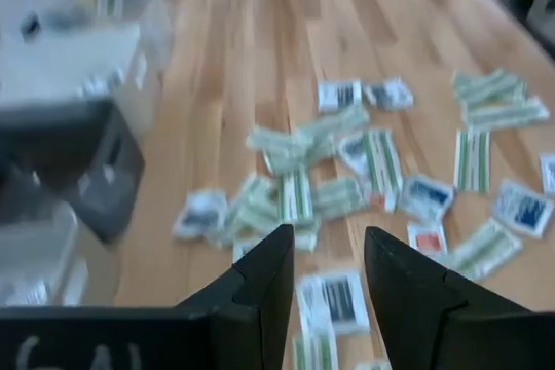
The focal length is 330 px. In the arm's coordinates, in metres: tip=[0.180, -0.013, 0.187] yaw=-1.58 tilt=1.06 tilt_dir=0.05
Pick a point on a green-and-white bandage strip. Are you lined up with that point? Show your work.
Green-and-white bandage strip: pixel (471, 162)
Where the gripper would land if it went straight down: below the image
Error right in the image ≈ 0.149 m
Error up in the image ≈ 0.193 m
Image right, in the arm's axes = (cos(yaw), sin(yaw)) = (cos(-1.58), sin(-1.58)) = (-0.009, -1.000)
Image up, in the arm's axes = (-sin(yaw), cos(yaw)) = (1.000, -0.009)
Move = error right * image right + error up * image up = 0.149 * (-0.009, -1.000) + 0.193 * (1.000, -0.009) = (0.192, -0.151) m
New position = tip + move = (0.180, -0.013) + (0.192, -0.151) = (0.372, -0.164) m
Length of the move = sqrt(0.192^2 + (-0.151)^2) = 0.244 m
Lined up (within 0.02 m)? 0.244 >= 0.02, so no
